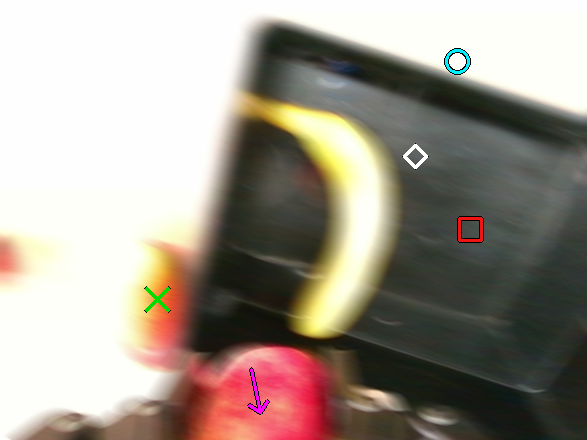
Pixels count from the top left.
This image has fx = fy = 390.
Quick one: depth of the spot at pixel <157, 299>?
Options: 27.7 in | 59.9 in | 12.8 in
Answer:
12.8 in
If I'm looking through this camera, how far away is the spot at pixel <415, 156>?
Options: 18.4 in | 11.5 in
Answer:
11.5 in
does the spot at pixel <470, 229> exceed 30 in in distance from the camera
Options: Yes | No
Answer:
No
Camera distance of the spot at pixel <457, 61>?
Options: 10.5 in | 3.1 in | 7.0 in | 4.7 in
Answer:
10.5 in
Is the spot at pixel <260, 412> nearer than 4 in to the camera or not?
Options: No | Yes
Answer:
No
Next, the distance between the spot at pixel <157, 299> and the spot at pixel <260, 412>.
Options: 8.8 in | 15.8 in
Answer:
8.8 in
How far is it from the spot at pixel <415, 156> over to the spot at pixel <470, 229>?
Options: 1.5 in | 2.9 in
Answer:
2.9 in
